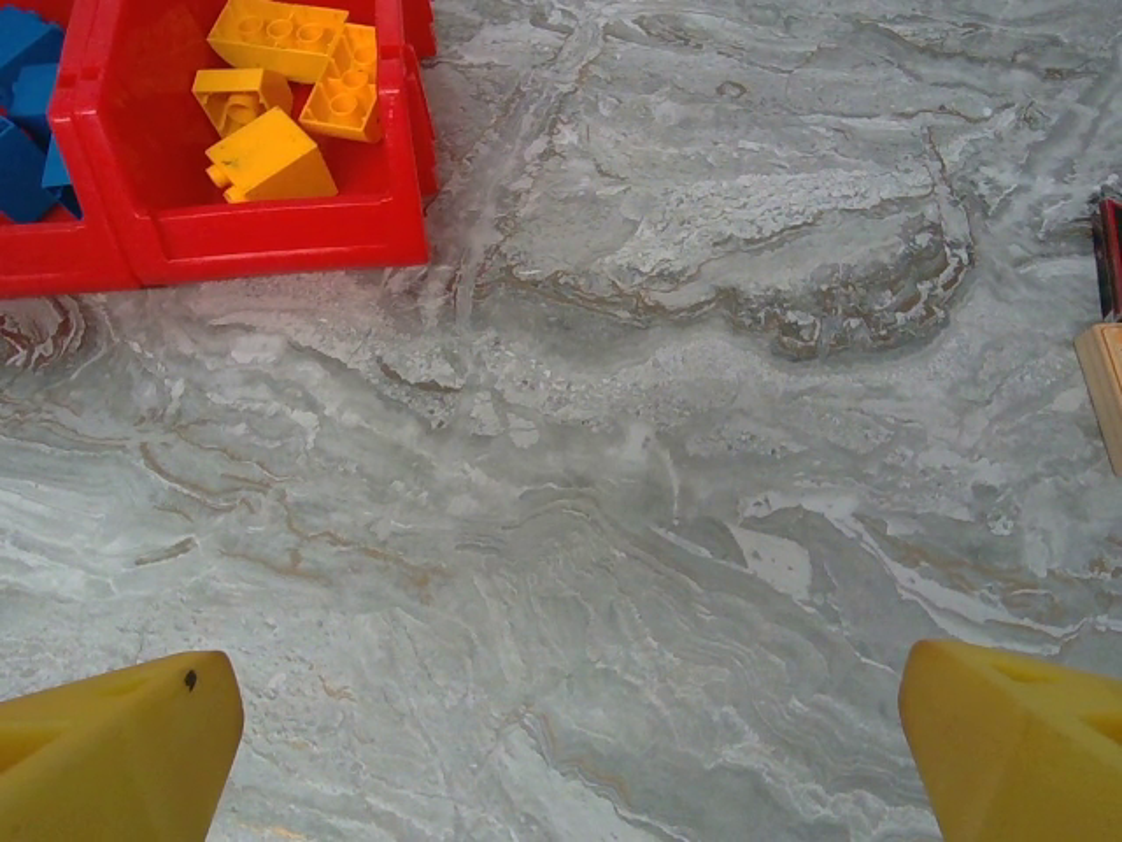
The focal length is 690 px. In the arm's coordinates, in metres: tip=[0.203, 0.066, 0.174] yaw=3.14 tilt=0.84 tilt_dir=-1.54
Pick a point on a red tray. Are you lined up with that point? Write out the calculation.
Red tray: at (248, 237)
Spot straight below the gripper: (592, 696)
Gap right in the picture ≈ -0.130 m
Gap up in the picture ≈ 0.172 m
Picture right, in the arm's axes = (cos(yaw), sin(yaw)) = (cos(3.14), sin(3.14)) = (-1.000, 0.002)
Picture up, in the arm's axes = (-sin(yaw), cos(yaw)) = (-0.002, -1.000)
Move = gap right · picture right + gap up · picture up = -0.130 · (-1.000, 0.002) + 0.172 · (-0.002, -1.000) = (0.130, -0.172) m
Goal = tip + move = (0.203, 0.066) + (0.130, -0.172) = (0.333, -0.106) m
Length of the move = √(0.130² + (-0.172)²) = 0.216 m
Lined up (within 0.02 m)? 0.216 ≥ 0.02, so no
